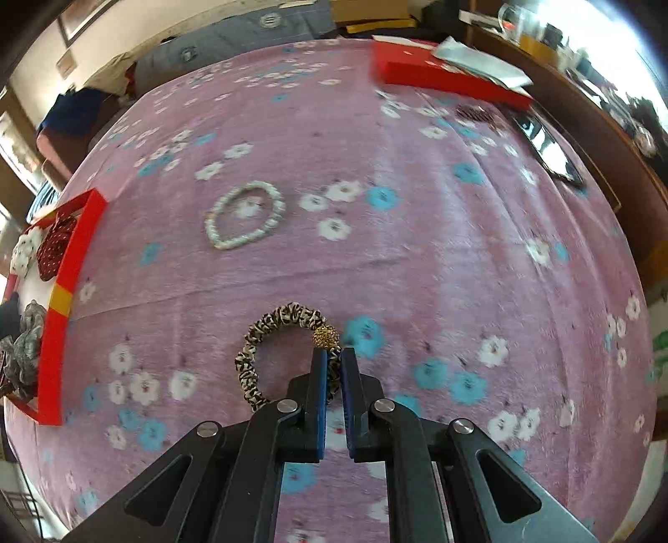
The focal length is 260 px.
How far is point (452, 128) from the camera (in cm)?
20.8
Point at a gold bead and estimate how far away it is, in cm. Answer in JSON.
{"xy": [325, 336], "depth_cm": 12.8}
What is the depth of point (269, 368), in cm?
13.0
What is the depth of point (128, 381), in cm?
12.8
